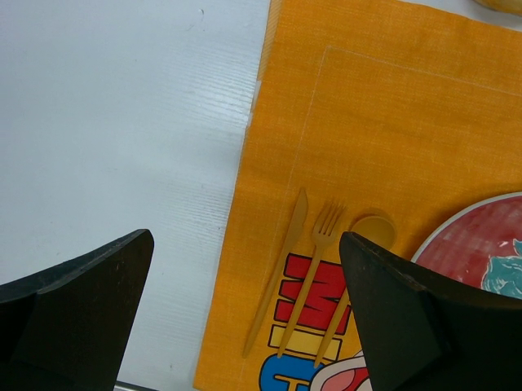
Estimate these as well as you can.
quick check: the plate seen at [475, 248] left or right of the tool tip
right
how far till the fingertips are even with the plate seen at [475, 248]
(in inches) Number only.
2.7
